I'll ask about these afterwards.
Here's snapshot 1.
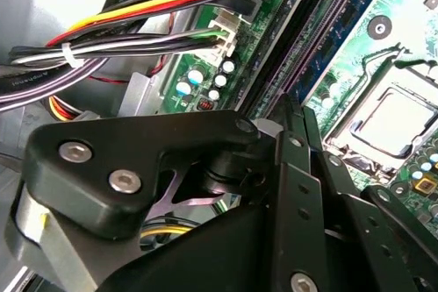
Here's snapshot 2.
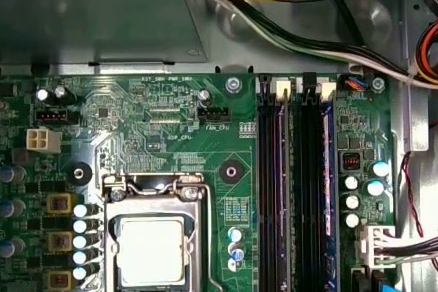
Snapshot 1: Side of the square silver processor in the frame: right.
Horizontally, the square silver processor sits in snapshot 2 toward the left.
